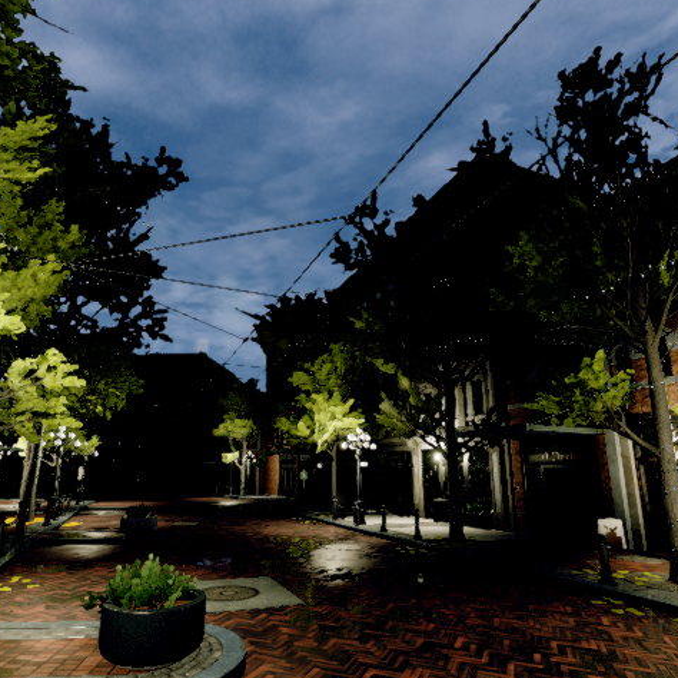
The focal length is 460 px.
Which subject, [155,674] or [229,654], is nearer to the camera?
[155,674]

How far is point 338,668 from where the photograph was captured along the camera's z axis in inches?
179

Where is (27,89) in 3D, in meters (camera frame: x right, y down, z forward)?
(-4.09, -3.24, 6.03)

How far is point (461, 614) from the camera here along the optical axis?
6.53 metres

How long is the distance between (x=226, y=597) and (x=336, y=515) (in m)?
12.4

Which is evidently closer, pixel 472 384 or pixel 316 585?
pixel 316 585

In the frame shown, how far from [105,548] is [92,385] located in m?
8.13

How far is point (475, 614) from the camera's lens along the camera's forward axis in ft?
21.5

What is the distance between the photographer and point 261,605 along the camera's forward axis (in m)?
6.64

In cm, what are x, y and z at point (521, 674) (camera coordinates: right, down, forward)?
(185, 344, 455)

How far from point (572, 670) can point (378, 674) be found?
207 centimetres

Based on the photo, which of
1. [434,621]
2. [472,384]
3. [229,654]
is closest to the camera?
[229,654]

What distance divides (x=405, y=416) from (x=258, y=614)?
8.59 m

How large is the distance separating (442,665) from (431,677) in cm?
35

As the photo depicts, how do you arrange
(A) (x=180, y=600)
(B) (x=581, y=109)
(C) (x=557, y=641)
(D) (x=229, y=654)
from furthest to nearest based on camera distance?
(B) (x=581, y=109) > (C) (x=557, y=641) > (A) (x=180, y=600) > (D) (x=229, y=654)

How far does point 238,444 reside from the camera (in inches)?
1744

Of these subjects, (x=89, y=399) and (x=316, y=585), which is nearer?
(x=316, y=585)

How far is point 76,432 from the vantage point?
26.0 meters

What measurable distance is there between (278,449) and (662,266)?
111 ft

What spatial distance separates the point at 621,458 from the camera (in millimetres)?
12798

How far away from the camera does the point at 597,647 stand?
5370 millimetres

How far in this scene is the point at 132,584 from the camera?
4.29 metres

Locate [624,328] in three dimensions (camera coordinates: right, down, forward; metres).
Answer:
(5.77, -0.17, 9.64)
